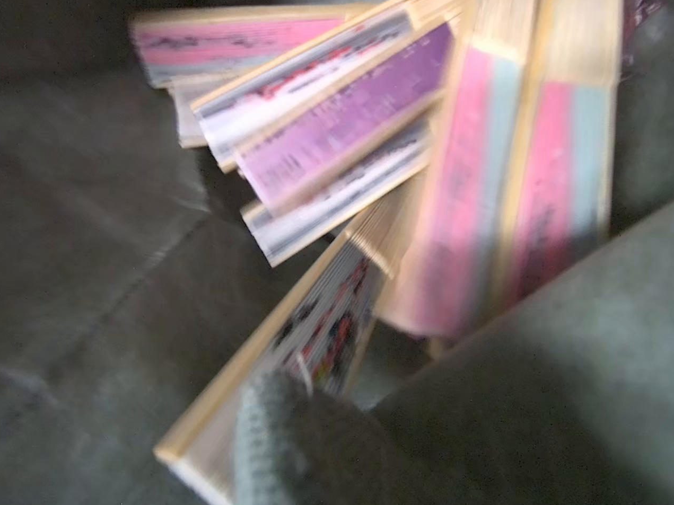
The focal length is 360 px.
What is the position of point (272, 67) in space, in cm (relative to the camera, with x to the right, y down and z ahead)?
(-2.5, -6.6, 13.2)

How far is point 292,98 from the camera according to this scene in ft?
0.42

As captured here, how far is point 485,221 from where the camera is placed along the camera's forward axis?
0.14 metres

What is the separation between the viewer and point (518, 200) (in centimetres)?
13.3

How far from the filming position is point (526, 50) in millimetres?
139

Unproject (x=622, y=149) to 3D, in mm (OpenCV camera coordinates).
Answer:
(113, -38, 144)

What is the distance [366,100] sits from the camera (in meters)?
0.13

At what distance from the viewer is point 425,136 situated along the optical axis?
124 millimetres

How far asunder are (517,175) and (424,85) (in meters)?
0.05

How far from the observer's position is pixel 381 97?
0.412 ft

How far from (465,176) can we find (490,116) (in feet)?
0.08

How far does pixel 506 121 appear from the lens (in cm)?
13.9

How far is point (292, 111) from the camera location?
12.7cm

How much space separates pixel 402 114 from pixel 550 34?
7.0 cm

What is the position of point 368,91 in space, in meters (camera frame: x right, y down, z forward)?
(0.011, -0.054, 0.126)
